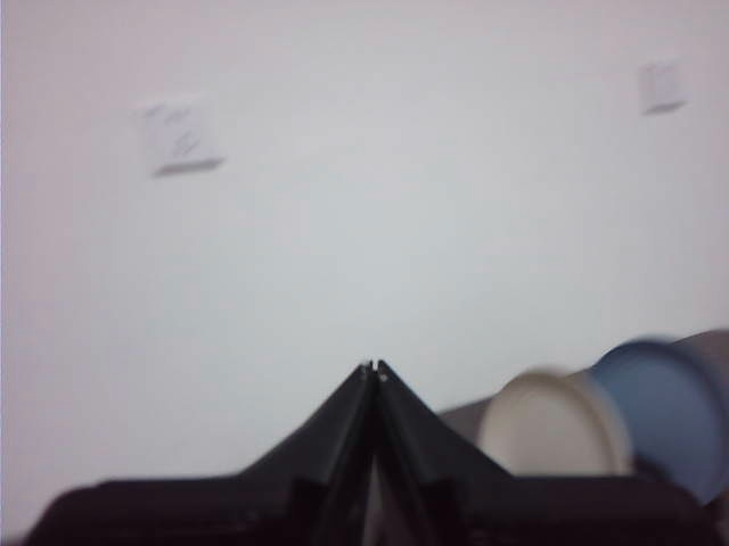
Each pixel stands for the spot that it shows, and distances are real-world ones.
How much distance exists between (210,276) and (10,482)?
0.373 meters

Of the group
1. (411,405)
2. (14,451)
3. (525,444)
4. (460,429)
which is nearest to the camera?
(411,405)

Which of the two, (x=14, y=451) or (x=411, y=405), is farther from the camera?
(x=14, y=451)

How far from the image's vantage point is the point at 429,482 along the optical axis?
0.236 feet

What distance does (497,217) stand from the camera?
0.880m

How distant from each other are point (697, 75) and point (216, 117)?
876 millimetres

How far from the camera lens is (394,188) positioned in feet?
2.709

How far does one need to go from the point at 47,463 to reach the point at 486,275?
2.321 ft

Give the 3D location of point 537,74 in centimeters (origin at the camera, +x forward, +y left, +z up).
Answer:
(88.4, -27.9, 34.0)

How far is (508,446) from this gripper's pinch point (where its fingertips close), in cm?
52.5

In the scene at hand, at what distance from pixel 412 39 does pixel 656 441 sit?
0.665 meters

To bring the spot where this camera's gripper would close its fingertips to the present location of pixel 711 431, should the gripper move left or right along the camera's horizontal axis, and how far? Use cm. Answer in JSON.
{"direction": "right", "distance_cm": 35.3}

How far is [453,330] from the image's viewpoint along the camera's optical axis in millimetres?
880

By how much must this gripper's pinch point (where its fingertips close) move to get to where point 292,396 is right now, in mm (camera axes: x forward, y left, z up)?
(667, 125, -163)

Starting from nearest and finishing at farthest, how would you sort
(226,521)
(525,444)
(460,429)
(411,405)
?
(226,521)
(411,405)
(525,444)
(460,429)

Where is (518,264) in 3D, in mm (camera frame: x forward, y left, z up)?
(903, -254, 16)

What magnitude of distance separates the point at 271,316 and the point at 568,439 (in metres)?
0.443

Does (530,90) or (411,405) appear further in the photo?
(530,90)

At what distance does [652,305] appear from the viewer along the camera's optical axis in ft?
3.272

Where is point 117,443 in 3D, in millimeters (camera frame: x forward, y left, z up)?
(724, 355, -236)

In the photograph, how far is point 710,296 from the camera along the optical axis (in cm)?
103.0

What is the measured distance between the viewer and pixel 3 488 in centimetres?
68.2

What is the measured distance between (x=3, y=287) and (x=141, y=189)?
21.6cm

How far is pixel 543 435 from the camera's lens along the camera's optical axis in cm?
56.9

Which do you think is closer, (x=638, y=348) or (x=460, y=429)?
(x=638, y=348)

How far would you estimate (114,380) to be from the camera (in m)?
0.723

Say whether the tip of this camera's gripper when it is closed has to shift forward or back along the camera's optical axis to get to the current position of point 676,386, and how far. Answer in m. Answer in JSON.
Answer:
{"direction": "forward", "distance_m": 0.459}
